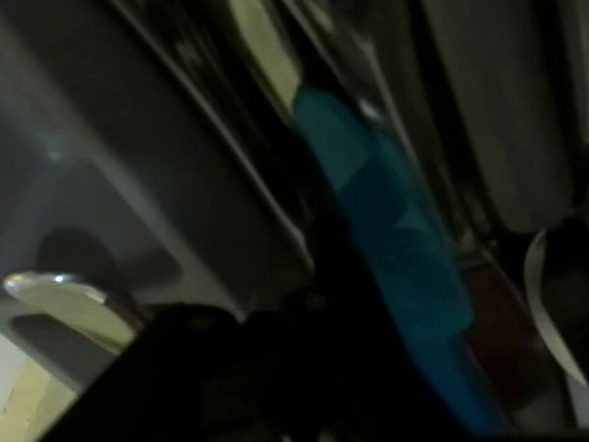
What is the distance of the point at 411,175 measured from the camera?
0.141 metres

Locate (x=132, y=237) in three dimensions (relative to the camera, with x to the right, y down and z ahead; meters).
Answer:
(-0.036, 0.004, 0.168)

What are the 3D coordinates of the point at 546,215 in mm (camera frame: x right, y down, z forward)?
(49, -1, 143)

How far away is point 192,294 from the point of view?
159 mm

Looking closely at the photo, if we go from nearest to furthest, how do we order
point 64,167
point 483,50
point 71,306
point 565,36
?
point 483,50 < point 565,36 < point 71,306 < point 64,167

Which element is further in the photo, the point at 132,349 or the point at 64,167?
the point at 64,167

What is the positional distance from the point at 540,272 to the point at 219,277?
3.03 inches

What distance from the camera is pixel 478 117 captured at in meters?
0.109

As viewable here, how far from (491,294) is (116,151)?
0.100m

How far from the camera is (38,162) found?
19.1cm

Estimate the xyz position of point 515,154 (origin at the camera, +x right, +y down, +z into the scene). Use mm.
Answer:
(36, -11, 121)

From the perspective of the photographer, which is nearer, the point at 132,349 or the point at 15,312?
the point at 132,349

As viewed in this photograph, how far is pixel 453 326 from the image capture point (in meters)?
0.154

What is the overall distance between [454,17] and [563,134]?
0.210 ft

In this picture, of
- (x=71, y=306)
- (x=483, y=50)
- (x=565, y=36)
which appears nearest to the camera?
(x=483, y=50)

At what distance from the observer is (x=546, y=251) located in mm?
170

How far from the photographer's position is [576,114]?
0.475 feet

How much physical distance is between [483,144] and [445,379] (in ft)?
0.204

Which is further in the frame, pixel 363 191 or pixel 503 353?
pixel 503 353

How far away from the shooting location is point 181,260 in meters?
0.150

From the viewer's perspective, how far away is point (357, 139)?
136 millimetres

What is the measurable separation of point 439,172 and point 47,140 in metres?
0.102

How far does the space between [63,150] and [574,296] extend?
127 mm
